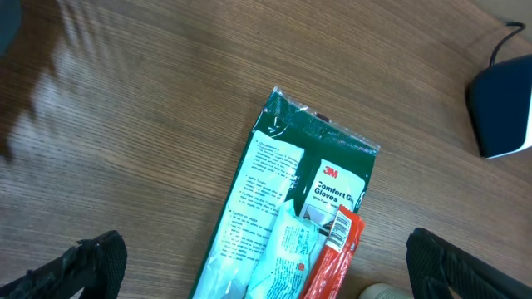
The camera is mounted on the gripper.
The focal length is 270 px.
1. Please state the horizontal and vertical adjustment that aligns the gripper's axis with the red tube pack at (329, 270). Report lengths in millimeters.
right 51 / down 110
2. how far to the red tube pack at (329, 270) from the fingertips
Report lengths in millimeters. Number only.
146
